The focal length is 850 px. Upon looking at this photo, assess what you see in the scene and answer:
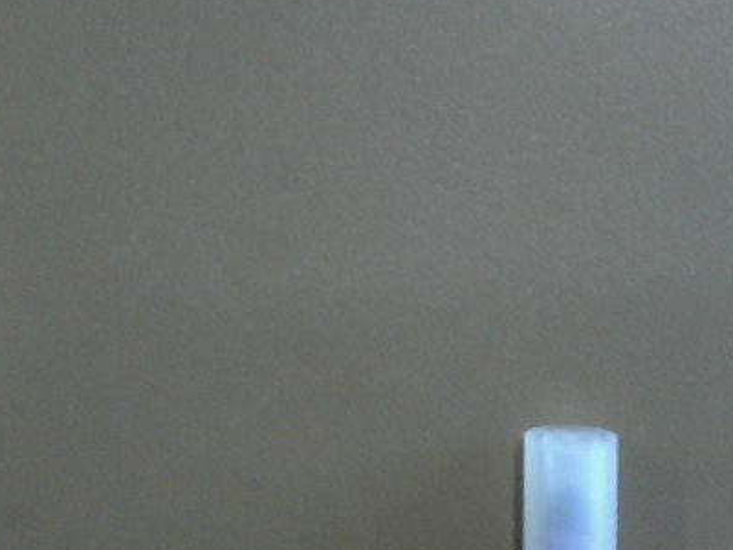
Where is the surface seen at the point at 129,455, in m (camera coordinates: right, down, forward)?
(-0.041, 0.032, 0.154)

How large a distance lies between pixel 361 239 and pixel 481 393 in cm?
3.4

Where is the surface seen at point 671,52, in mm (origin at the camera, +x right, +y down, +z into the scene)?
(53, -39, 143)

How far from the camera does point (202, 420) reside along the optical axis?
0.501 ft

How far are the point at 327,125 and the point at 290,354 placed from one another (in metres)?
0.041

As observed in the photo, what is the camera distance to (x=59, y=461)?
0.510ft

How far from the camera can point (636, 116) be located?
144 millimetres

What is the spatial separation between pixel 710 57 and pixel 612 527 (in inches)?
3.23

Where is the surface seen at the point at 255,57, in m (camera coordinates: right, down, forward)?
(-0.019, -0.038, 0.150)

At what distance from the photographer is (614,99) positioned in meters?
0.144

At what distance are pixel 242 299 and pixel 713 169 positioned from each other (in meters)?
0.085

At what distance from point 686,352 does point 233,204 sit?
3.28 inches

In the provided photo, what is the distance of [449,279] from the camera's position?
0.148 m

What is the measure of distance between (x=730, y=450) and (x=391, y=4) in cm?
9.8

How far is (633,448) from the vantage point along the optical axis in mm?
145

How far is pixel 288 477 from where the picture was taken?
0.497ft

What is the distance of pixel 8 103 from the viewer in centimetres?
15.4

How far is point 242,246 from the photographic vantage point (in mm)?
151
